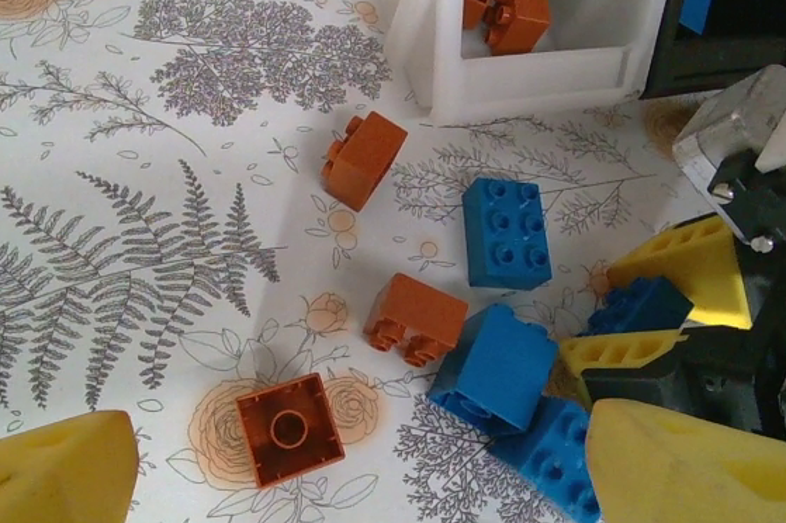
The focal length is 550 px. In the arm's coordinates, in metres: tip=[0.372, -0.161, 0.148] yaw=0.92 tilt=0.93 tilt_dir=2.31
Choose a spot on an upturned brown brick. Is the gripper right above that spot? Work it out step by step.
Upturned brown brick: at (290, 426)
Going straight down, the gripper lands at: (291, 468)
Offset right in the image: about 0.000 m
Offset up in the image: about 0.014 m
Image right, in the arm's axes = (cos(yaw), sin(yaw)) = (cos(0.92), sin(0.92)) = (0.606, 0.796)
Image up, in the arm's axes = (-sin(yaw), cos(yaw)) = (-0.796, 0.606)
Move = offset right * image right + offset up * image up = 0.000 * (0.606, 0.796) + 0.014 * (-0.796, 0.606) = (-0.011, 0.008) m
New position = tip + move = (0.372, -0.161) + (-0.011, 0.008) = (0.361, -0.153) m
Distance to move = sqrt((-0.011)^2 + 0.008^2) = 0.014 m
Lined up (within 0.02 m)? 0.014 < 0.02, so yes
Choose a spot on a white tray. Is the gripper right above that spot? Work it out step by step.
White tray: at (515, 70)
Going straight down, the gripper lands at: (291, 468)
Offset right in the image: about 0.096 m
Offset up in the image: about 0.168 m
Image right, in the arm's axes = (cos(yaw), sin(yaw)) = (cos(0.92), sin(0.92)) = (0.606, 0.796)
Image up, in the arm's axes = (-sin(yaw), cos(yaw)) = (-0.796, 0.606)
Move = offset right * image right + offset up * image up = 0.096 * (0.606, 0.796) + 0.168 * (-0.796, 0.606) = (-0.076, 0.178) m
New position = tip + move = (0.372, -0.161) + (-0.076, 0.178) = (0.296, 0.017) m
Distance to move = sqrt((-0.076)^2 + 0.178^2) = 0.194 m
Lined up (within 0.02 m)? 0.194 >= 0.02, so no
